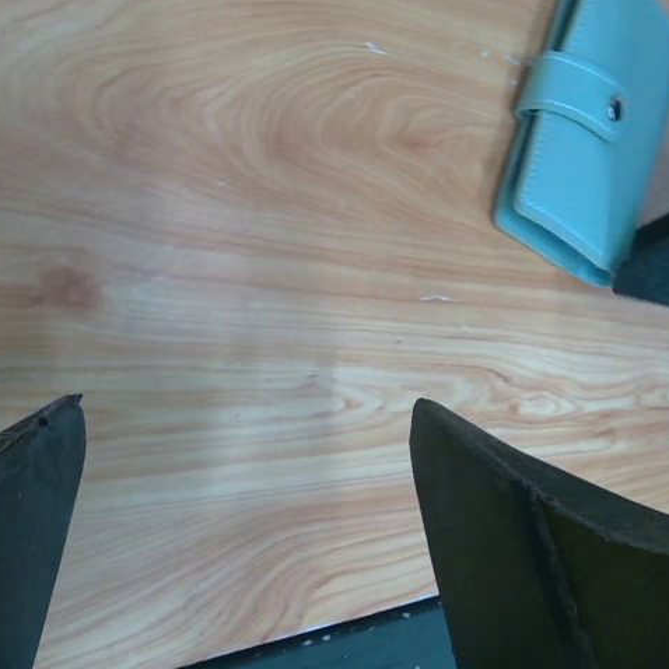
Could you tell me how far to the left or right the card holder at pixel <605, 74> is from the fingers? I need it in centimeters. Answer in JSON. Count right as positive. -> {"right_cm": 13.3}
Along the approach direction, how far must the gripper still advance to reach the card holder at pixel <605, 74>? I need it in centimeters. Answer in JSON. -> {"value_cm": 13.8}
